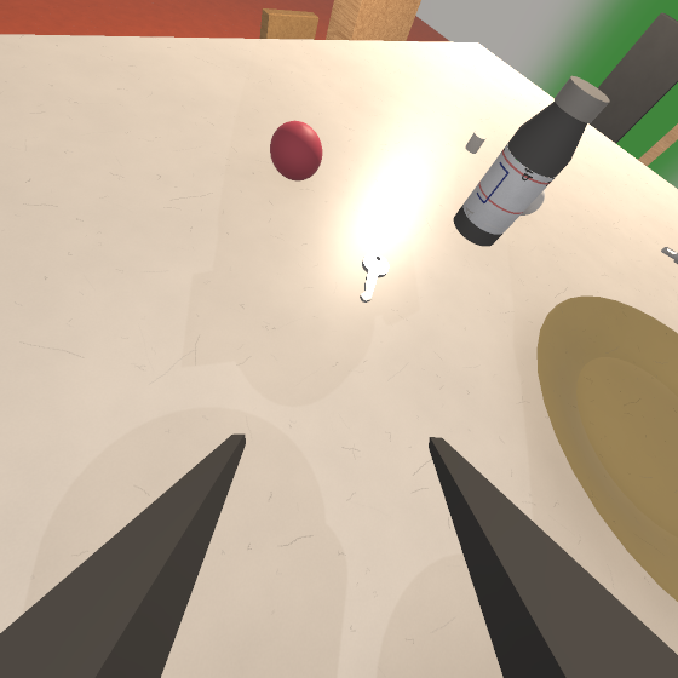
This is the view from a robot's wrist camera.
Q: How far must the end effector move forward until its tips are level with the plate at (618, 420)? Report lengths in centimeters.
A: 10.2 centimeters.
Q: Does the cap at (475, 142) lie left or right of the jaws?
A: Right for the cap at (475, 142).
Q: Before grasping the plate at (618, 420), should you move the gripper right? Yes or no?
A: yes
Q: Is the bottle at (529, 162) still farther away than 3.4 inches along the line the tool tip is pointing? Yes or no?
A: yes
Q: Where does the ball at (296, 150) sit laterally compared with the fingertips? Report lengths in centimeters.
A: 3.1 centimeters to the left to line up with the ball at (296, 150).
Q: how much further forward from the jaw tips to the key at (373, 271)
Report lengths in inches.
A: 5.3 inches more.
